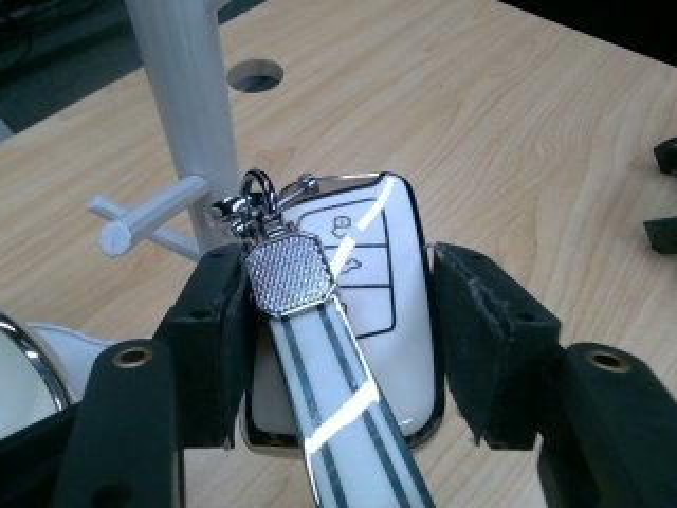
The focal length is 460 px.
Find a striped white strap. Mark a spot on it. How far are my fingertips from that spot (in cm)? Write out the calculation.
Where the fingertips would meet: at (335, 284), depth ≈ 11.4 cm
Striped white strap: at (360, 460), depth ≈ 6.5 cm
Forward = object depth - fingertip depth = 6.5 - 11.4 = -4.9 cm
Right of the fingertips ≈ 0.0 cm
Down from the fingertips ≈ 2.2 cm
Total distance = sqrt(forward^2 + right^2 + down^2) = sqrt((-4.9)^2 + 0.0^2 + 2.2^2) = 5.4 cm
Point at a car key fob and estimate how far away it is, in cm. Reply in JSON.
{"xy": [360, 210], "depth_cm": 11.6}
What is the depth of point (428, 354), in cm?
9.4
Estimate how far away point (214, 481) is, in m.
0.219
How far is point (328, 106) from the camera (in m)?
0.371
